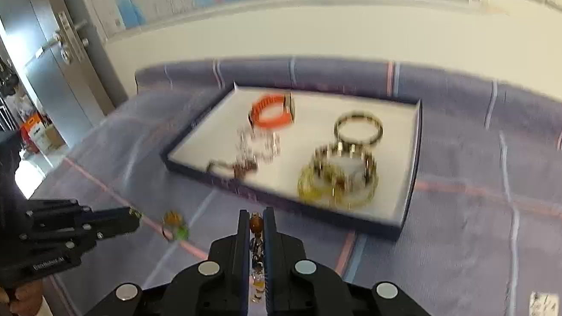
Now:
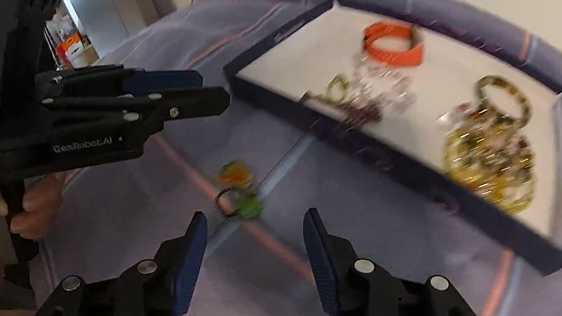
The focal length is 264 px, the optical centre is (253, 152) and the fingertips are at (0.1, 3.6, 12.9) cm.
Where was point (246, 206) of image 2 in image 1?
[180, 234]
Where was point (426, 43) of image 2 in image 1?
[295, 105]
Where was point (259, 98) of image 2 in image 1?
[182, 170]
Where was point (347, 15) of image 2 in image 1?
[244, 94]
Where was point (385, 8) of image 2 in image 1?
[272, 81]
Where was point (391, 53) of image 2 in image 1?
[269, 119]
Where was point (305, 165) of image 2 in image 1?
[211, 206]
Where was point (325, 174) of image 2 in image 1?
[223, 209]
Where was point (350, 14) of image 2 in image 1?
[246, 93]
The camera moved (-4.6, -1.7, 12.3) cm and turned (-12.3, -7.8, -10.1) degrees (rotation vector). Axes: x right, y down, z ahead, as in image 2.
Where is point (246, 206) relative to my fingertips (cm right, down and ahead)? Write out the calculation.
Same point in image 1: (180, 234)
Lens distortion: too large to triangulate
Depth ≈ 15.4 cm
Right of the camera = (x - centre x) × depth / focal length = (246 - 253) × 15.4 / 264 = -0.4 cm
Down from the camera = (y - centre y) × depth / focal length = (206 - 152) × 15.4 / 264 = 3.1 cm
From the fingertips = (right, down, depth) - fingertips = (-0.4, 3.1, 15.4) - (0.1, 3.6, 12.9) = (-0.5, -0.5, 2.5) cm
Between the fingers? no
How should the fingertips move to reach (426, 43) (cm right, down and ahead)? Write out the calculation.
Same point in image 1: (295, 105)
Lens distortion: too large to triangulate
Depth ≈ 21.4 cm
Right of the camera ≈ 18.0 cm
Down from the camera ≈ -11.3 cm
From the fingertips = (right, down, depth) - fingertips = (18.0, -11.3, 21.4) - (0.1, 3.6, 12.9) = (17.9, -14.9, 8.5) cm
Between the fingers? no
